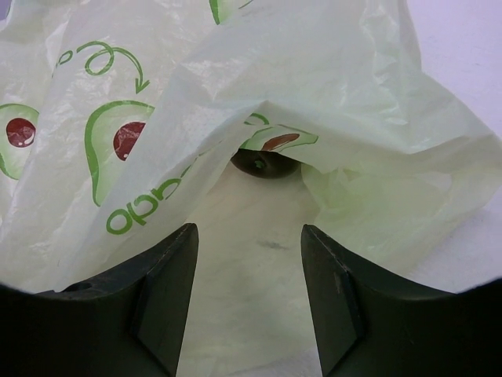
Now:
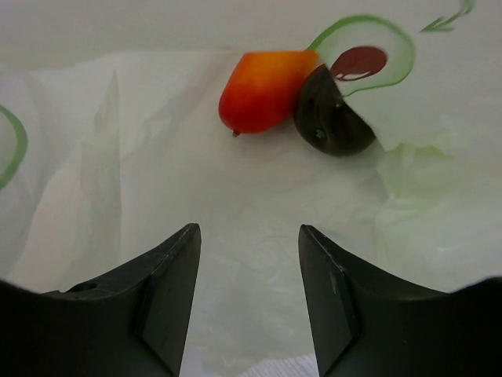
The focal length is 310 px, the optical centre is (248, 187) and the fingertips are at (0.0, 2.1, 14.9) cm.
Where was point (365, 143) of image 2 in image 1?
[294, 166]
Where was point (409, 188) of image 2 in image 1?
[339, 200]
